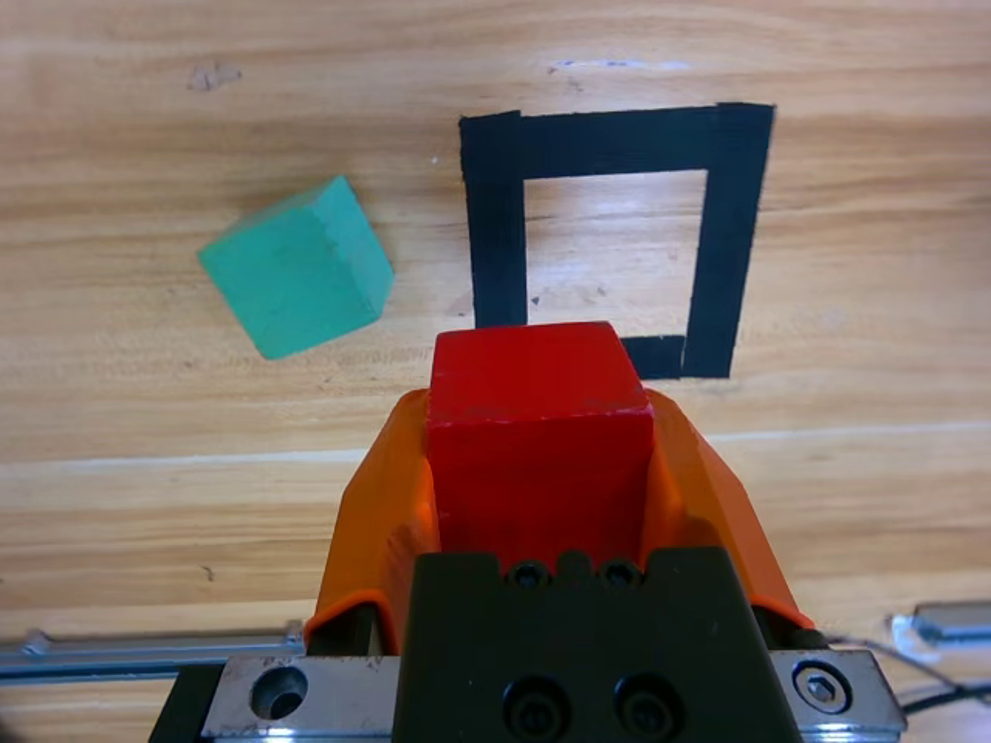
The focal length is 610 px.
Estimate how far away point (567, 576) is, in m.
0.078
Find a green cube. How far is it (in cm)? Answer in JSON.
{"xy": [301, 270], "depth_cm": 17.8}
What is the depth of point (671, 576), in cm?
7.6
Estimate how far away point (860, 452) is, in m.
0.265
